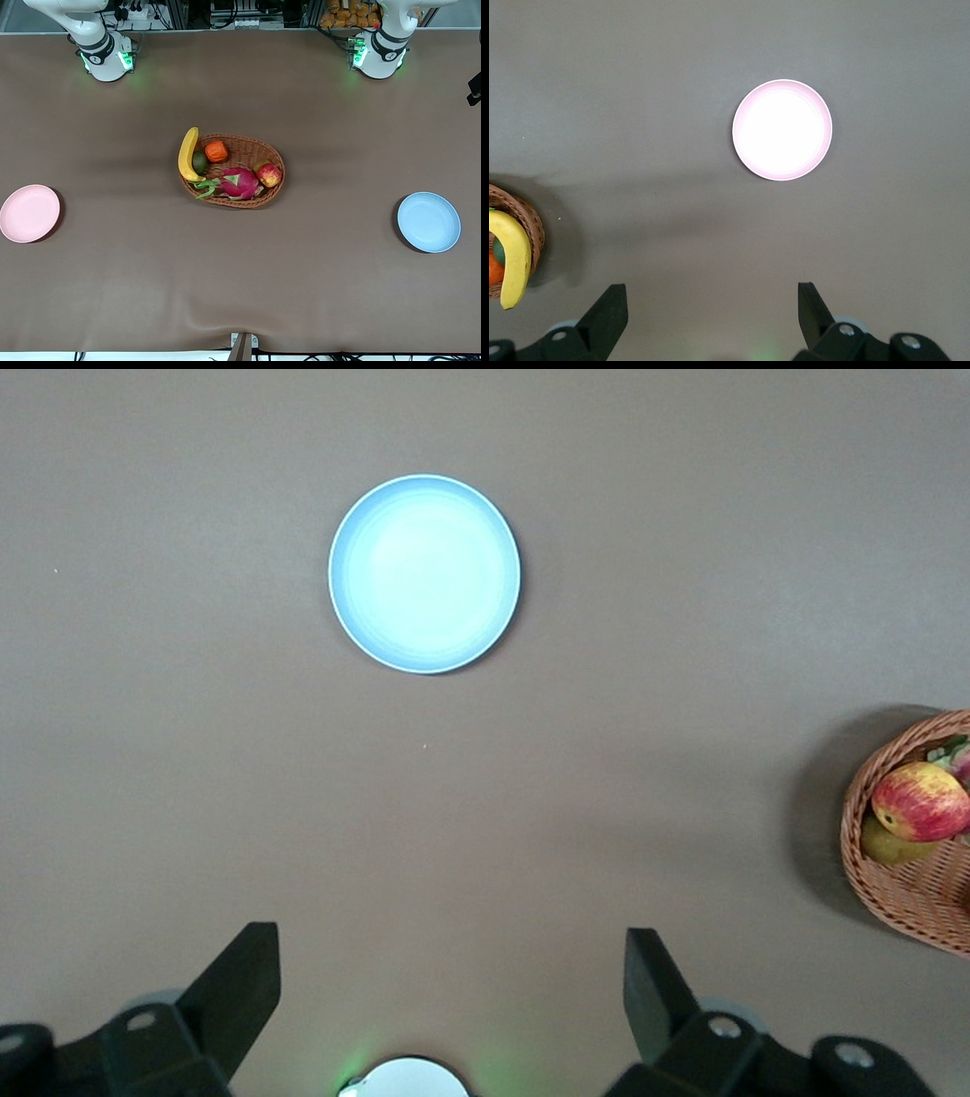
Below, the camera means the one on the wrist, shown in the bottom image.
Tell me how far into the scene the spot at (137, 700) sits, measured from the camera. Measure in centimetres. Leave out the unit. 66.5
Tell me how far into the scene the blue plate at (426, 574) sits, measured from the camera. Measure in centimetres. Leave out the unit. 62.0
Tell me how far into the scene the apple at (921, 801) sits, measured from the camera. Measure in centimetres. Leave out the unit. 52.2
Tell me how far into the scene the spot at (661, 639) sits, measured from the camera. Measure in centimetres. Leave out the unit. 62.3
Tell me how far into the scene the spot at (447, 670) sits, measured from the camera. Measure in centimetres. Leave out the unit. 62.0
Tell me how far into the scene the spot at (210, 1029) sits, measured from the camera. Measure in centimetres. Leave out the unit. 11.4
